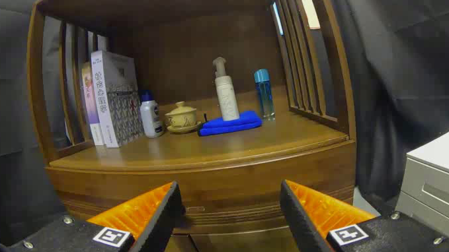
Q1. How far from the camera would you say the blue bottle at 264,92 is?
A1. 52cm

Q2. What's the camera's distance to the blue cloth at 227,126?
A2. 47cm

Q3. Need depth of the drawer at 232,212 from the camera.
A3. 30cm

